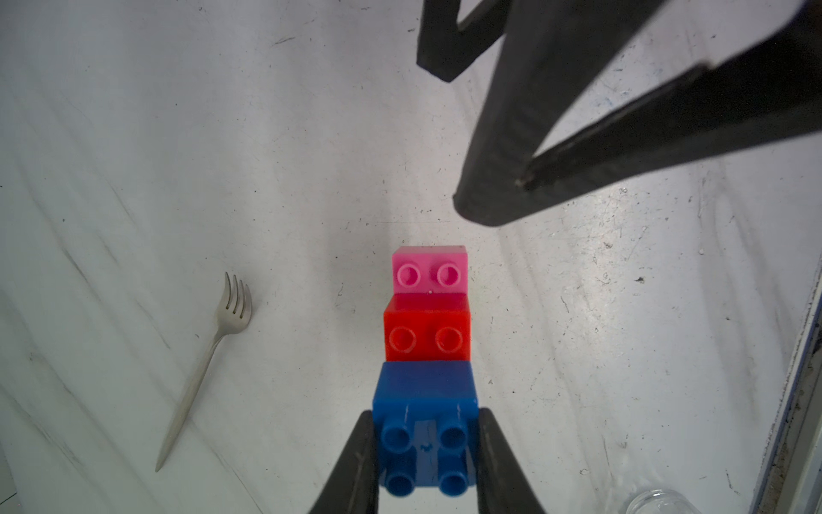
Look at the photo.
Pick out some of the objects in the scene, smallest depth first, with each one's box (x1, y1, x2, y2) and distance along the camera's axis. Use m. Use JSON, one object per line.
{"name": "red toy block", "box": [384, 293, 471, 362], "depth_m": 0.095}
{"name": "pink toy block", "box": [392, 246, 468, 294], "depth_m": 0.109}
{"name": "silver fork", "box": [155, 272, 252, 472], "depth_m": 0.222}

